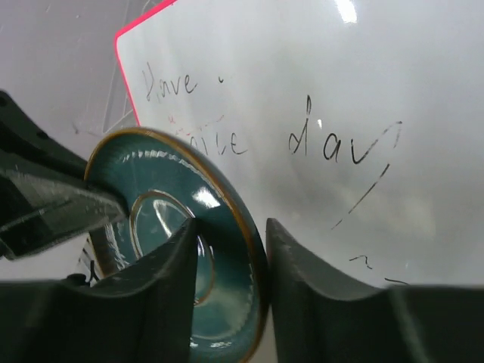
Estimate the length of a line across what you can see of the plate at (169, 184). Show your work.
Physical size ≈ 12.3 cm
Opposite edges: (96, 148), (262, 327)
Apparent size = √((262 − 96)² + (327 − 148)²) = 244 px
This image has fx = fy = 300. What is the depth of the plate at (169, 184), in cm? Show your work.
Depth = focal length × physical size ÷ apparent size = 300 × 12.3 ÷ 244 = 15.1 cm
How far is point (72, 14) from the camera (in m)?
0.682
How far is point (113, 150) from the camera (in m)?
0.155
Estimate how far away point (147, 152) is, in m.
0.143
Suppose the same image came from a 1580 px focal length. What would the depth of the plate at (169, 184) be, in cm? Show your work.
Depth = focal length × physical size ÷ apparent size = 1580 × 12.3 ÷ 244 = 79.6 cm
